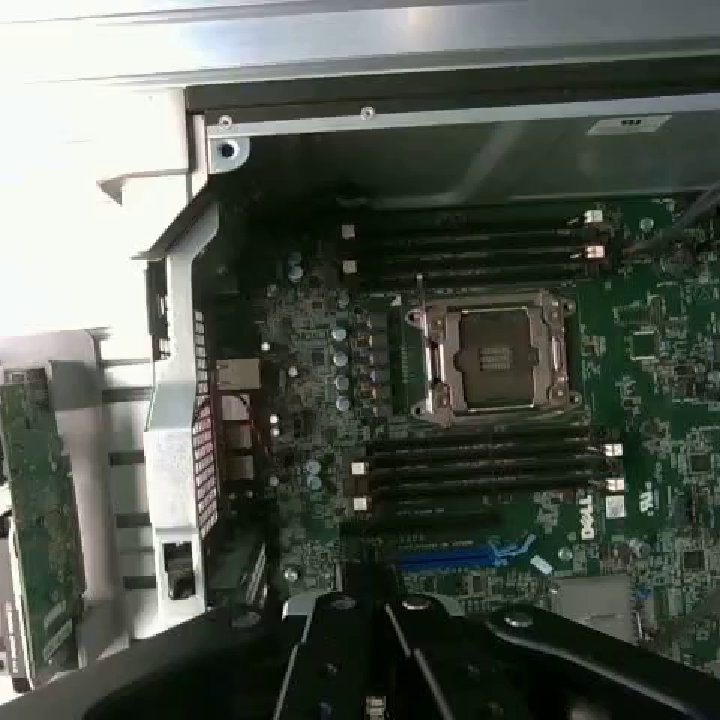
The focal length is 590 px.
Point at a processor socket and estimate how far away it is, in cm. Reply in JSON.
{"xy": [494, 345], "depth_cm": 35.3}
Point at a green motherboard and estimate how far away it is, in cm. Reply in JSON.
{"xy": [567, 486], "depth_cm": 35.3}
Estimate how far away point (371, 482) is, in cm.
34.9
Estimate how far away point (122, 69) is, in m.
0.197
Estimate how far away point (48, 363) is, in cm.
33.1
